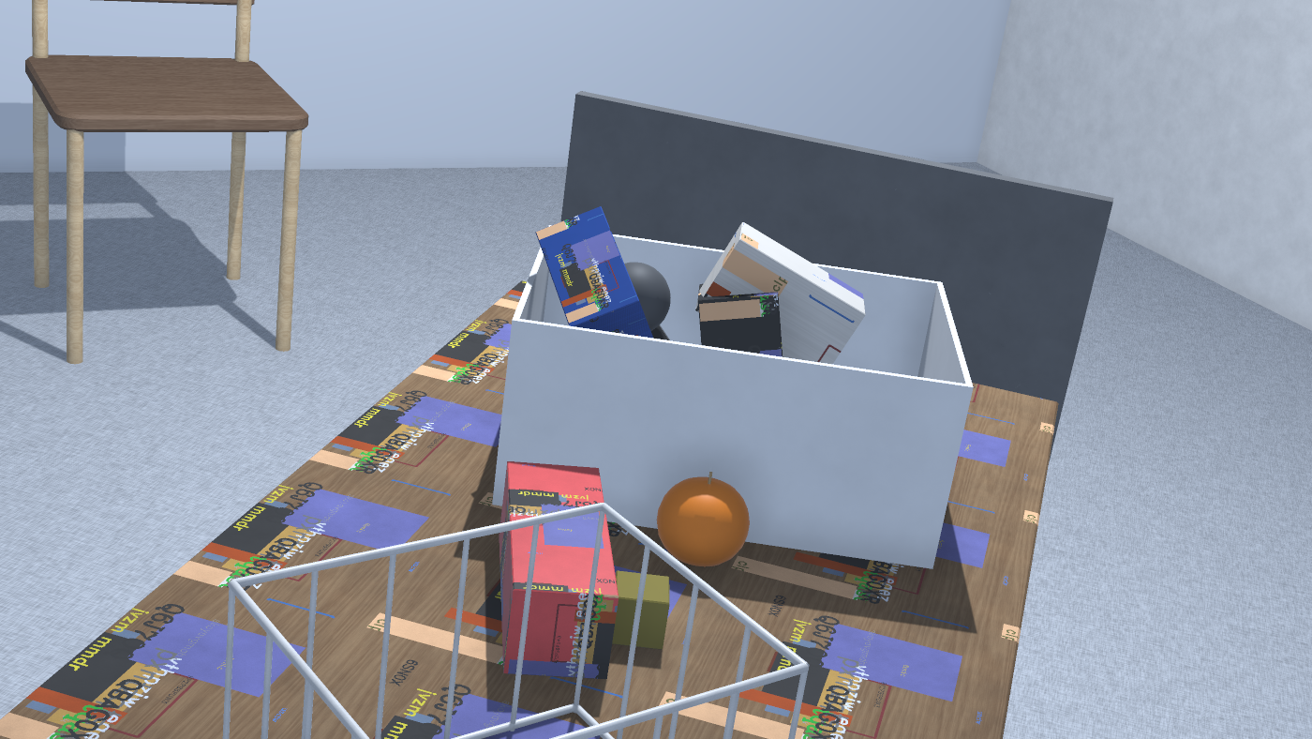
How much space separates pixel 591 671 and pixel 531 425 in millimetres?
268

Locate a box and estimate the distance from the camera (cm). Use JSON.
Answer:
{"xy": [591, 276], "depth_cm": 143.1}

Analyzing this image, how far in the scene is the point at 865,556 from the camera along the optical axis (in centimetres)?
144.9

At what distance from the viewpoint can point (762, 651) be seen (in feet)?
4.23

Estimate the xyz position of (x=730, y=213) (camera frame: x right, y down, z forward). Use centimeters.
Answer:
(9.0, -18.8, 204.7)

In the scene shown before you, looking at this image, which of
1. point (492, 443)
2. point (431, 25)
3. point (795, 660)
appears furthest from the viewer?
point (431, 25)

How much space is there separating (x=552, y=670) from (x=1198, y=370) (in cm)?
289.2

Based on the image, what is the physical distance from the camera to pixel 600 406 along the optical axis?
1410mm

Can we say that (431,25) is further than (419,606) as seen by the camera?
Yes

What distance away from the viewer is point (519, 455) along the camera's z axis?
143.2cm

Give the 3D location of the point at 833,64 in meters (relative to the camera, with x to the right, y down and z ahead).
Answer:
(0.511, -0.878, 4.887)

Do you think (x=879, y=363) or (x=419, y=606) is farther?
(x=879, y=363)

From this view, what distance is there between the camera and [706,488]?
137.7 cm

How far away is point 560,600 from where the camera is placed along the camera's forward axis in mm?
1196

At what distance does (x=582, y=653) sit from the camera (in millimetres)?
1164

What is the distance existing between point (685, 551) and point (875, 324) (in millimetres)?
379

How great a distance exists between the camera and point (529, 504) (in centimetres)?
130.9

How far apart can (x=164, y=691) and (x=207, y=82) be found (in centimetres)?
223.3
